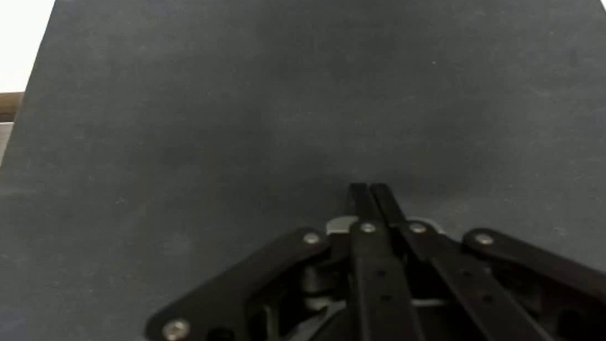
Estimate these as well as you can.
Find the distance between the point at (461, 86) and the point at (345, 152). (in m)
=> 0.086 metres.
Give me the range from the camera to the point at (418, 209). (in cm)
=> 21.2 centimetres.
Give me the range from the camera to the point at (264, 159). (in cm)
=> 22.9 centimetres.
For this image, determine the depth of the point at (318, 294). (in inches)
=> 4.8 inches.
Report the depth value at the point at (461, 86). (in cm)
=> 24.8 centimetres.
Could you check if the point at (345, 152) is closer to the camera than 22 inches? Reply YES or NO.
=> YES.
